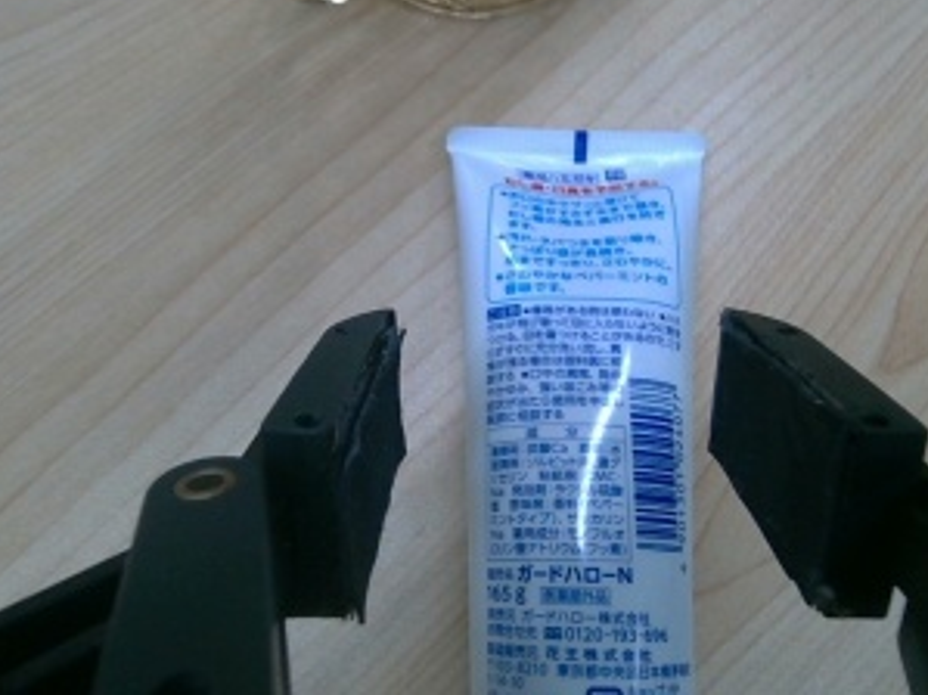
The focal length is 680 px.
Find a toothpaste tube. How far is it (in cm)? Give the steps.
Position in the image: (581, 401)
Edge pixels: (473, 411), (690, 411)
Span in pixels = 690 - 473 = 217 px
True span ≈ 4.3 cm
Depth = focal length · true span / span in pixels = 680 · 4.3 / 217 = 13.5 cm
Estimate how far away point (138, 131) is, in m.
0.176
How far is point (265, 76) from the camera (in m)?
0.178
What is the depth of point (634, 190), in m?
0.157
